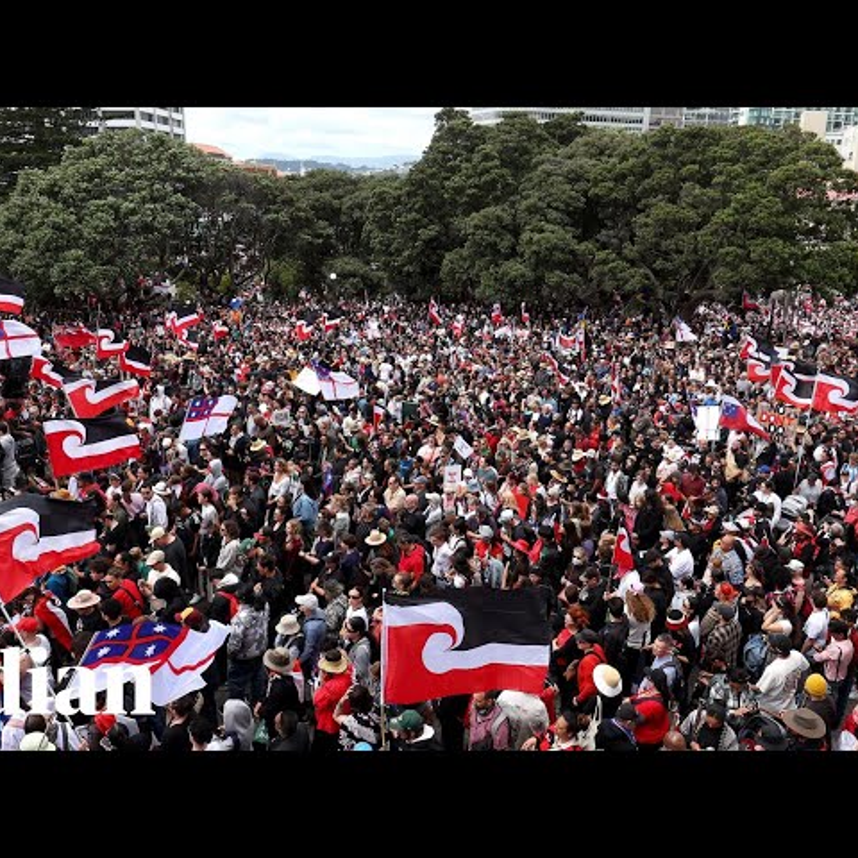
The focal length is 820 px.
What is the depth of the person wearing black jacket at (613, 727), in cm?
485.9
